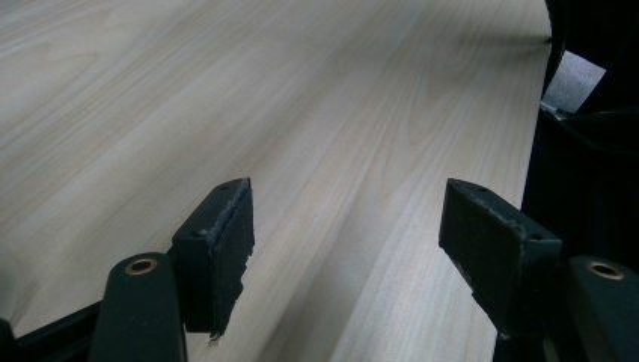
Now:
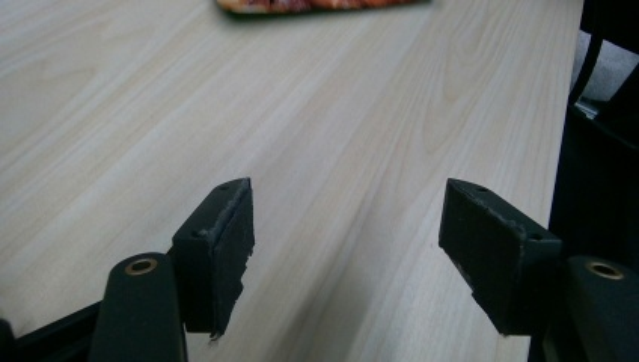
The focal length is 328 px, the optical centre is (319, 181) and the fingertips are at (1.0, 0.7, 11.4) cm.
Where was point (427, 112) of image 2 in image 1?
[412, 107]
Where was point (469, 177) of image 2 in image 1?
[449, 167]
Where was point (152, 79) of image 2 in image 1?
[154, 65]
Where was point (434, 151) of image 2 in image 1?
[418, 143]
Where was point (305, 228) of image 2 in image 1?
[298, 206]
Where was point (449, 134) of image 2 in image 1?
[432, 128]
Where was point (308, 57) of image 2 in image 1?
[303, 52]
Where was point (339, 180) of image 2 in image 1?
[330, 165]
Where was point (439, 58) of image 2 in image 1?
[425, 58]
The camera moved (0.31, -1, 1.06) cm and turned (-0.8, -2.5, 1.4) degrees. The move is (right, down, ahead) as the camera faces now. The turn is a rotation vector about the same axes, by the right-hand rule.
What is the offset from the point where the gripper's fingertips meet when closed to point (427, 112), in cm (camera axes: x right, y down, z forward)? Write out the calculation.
Match in image 1: (412, 107)
Lens distortion: small
Corrected for the turn = (412, 107) rotated by (0.8, 2.5, -1.4) degrees = (426, 99)
Parallax in y = 99 - 112 = -13 px
Pixels from centre = 99 - 181 = -82 px
Depth = (focal length * move down - pixels from centre * move ahead) / parallax = (328 * (-1) - (-82) * 1.06) / (-13) = (-328 - (-86.92)) / (-13) = -241.08 / (-13) = 18.5 cm
Right of the camera = (x - centre x) * depth / focal length = (427 - 319) * 18.5 / 328 = 6.1 cm
Down from the camera = (y - centre y) * depth / focal length = (112 - 181) * 18.5 / 328 = -3.9 cm
From the fingertips = (right, down, depth) - fingertips = (6.1, -3.9, 18.5) - (1.0, 0.7, 11.4) = (5.1, -4.6, 7.1) cm
Between the fingers? no
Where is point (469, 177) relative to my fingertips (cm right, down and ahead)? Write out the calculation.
Match in image 1: (449, 167)
Lens distortion: small
Corrected for the turn = (449, 167) rotated by (0.8, 2.5, -1.4) degrees = (466, 159)
Parallax in y = 159 - 177 = -18 px
Pixels from centre = 159 - 181 = -22 px
Depth = (focal length * move down - pixels from centre * move ahead) / parallax = (328 * (-1) - (-22) * 1.06) / (-18) = (-328 - (-23.32)) / (-18) = -304.68 / (-18) = 16.9 cm
Right of the camera = (x - centre x) * depth / focal length = (469 - 319) * 16.9 / 328 = 7.7 cm
Down from the camera = (y - centre y) * depth / focal length = (177 - 181) * 16.9 / 328 = -0.2 cm
From the fingertips = (right, down, depth) - fingertips = (7.7, -0.2, 16.9) - (1.0, 0.7, 11.4) = (6.7, -0.9, 5.5) cm
Between the fingers? no
